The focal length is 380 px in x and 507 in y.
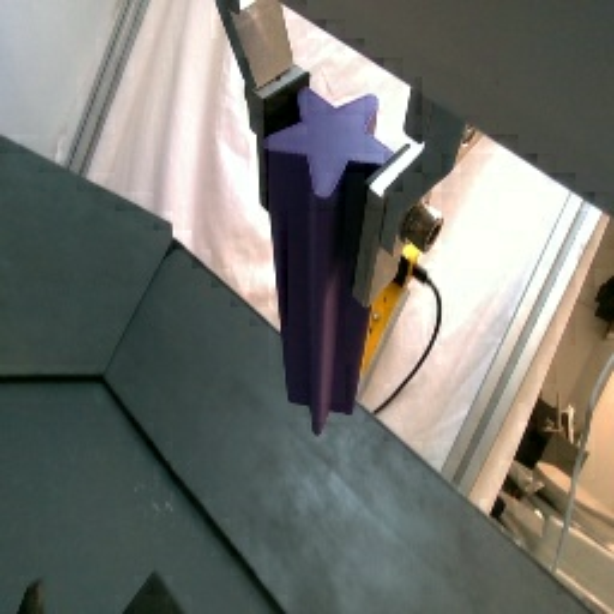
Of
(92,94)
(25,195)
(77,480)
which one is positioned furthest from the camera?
(92,94)

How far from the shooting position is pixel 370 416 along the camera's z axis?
48.2 cm

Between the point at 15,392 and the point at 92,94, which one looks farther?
the point at 92,94

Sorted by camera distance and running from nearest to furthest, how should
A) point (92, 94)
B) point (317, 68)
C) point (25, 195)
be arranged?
1. point (25, 195)
2. point (317, 68)
3. point (92, 94)

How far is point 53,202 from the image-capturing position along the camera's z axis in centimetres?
46.2

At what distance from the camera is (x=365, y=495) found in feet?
1.39

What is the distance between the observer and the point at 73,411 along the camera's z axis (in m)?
0.42

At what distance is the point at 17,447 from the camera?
341mm

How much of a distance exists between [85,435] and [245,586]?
210 mm

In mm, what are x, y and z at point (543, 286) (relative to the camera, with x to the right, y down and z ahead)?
(313, -22, 479)

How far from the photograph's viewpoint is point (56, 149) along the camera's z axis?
0.91 m

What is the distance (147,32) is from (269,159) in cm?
92.3

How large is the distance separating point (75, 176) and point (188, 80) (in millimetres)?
374

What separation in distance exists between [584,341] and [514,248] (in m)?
5.01

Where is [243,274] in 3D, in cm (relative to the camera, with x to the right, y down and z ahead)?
(-10.4, -4.9, 69.6)

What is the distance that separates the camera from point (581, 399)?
4051mm

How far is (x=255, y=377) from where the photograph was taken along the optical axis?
49.9 cm

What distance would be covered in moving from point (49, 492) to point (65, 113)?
820mm

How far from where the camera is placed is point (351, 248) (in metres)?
0.13

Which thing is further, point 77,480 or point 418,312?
point 418,312

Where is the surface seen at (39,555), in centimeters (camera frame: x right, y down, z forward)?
(-19.5, 13.8, 27.9)

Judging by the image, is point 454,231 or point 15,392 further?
point 454,231

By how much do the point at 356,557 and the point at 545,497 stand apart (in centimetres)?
99.4
